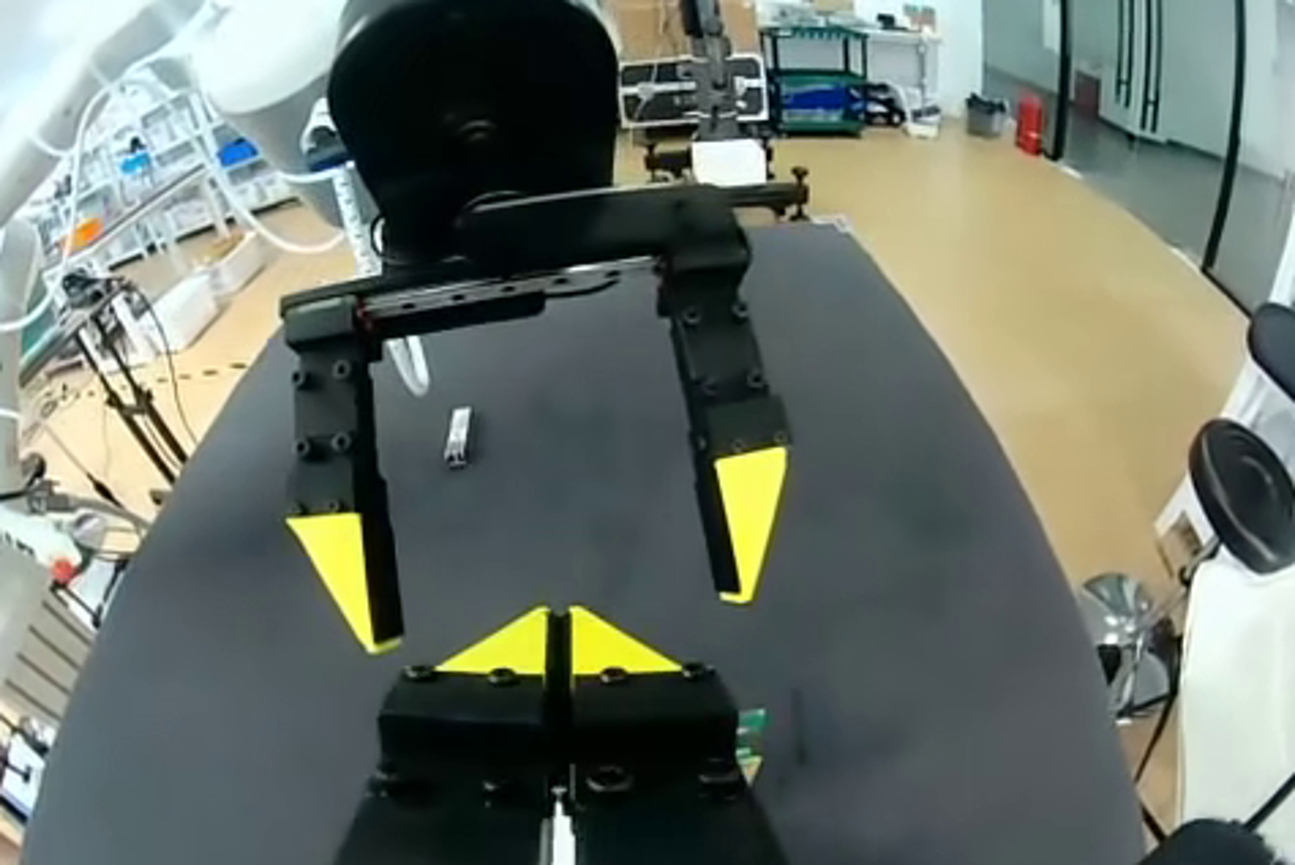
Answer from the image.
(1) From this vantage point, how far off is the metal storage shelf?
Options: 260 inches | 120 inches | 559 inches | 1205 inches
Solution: 120 inches
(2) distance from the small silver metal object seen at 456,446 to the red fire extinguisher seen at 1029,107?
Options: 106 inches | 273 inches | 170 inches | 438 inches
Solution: 170 inches
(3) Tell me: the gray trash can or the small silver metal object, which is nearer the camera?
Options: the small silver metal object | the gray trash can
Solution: the small silver metal object
